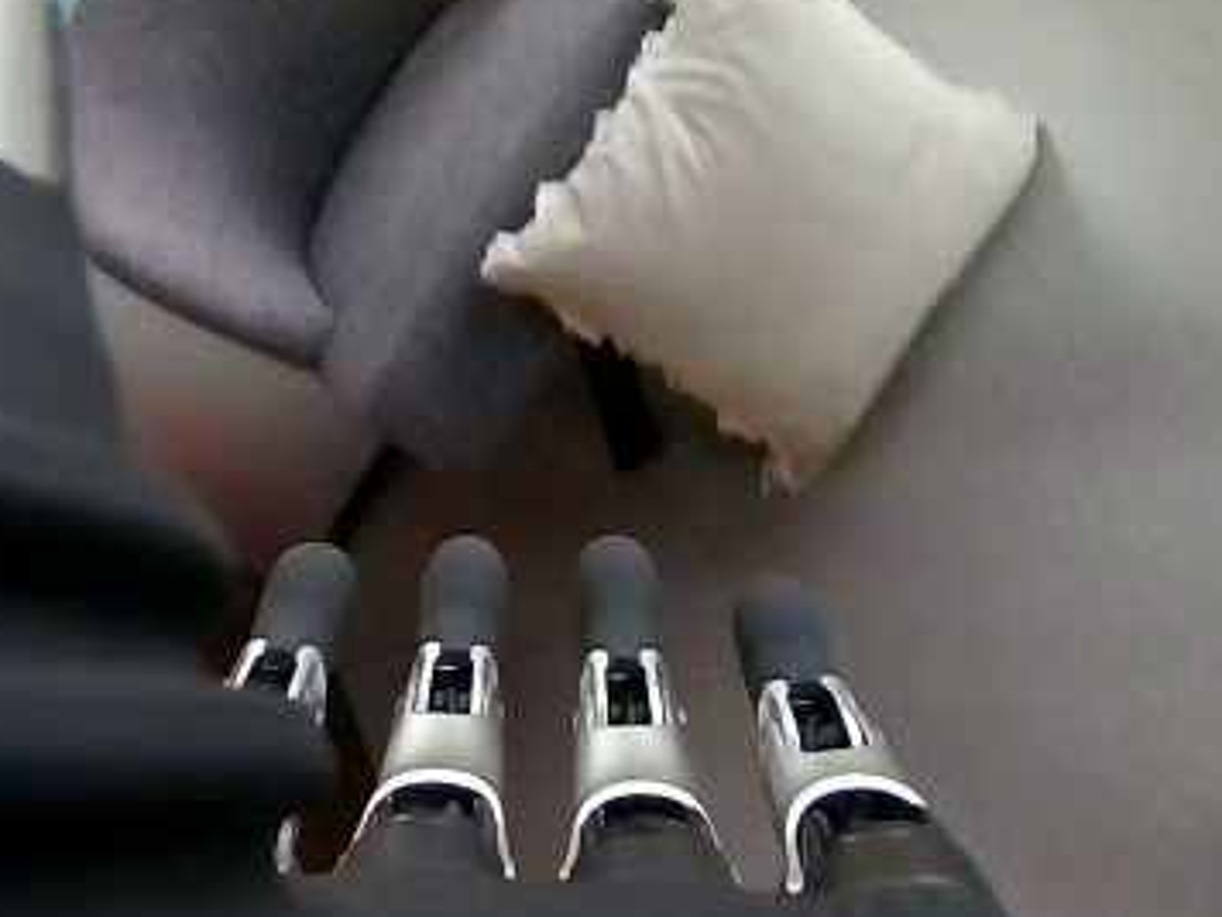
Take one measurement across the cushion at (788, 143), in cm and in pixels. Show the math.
Real size ≈ 37.3 cm
Endpoints: (639, 358), (871, 26)
Apparent size = √((871 - 639)² + (358 - 26)²) = 405 px
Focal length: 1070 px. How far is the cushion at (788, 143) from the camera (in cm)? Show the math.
Depth = focal length · real size / apparent size = 1070 · 37.3 / 405 = 98.5 cm
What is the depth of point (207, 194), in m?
1.442
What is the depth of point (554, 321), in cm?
112.5
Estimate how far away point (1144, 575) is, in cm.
81.7
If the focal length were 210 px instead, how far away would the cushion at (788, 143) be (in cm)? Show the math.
Depth = focal length · real size / apparent size = 210 · 37.3 / 405 = 19.3 cm
